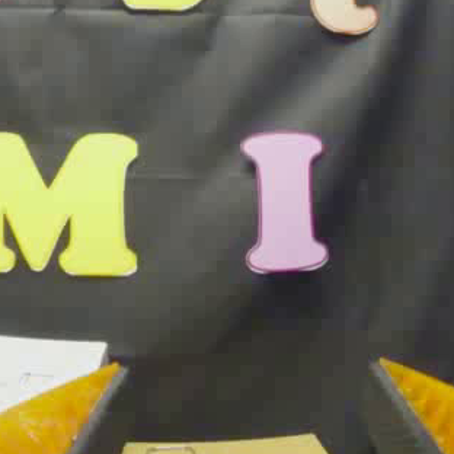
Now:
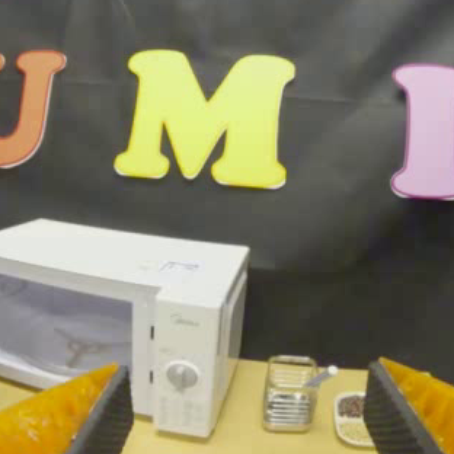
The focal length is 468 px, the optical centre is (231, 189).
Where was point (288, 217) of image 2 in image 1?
[144, 303]
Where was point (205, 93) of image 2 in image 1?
[45, 179]
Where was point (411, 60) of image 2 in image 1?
[260, 127]
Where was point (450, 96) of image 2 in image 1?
[302, 164]
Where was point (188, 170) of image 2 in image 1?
[35, 262]
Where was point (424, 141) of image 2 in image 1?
[277, 213]
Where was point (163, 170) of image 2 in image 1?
[10, 264]
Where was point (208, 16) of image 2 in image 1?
[45, 91]
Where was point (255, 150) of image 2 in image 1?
[102, 236]
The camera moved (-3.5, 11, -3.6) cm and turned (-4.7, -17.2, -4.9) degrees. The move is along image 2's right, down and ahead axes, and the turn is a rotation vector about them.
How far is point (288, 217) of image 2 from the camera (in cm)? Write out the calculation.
Match in image 1: (144, 303)
Lens distortion: too large to triangulate
Depth by eye: about 95.8 cm
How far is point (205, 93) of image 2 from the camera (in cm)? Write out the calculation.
Match in image 1: (45, 179)
Lens distortion: too large to triangulate
Depth by eye: about 97.5 cm
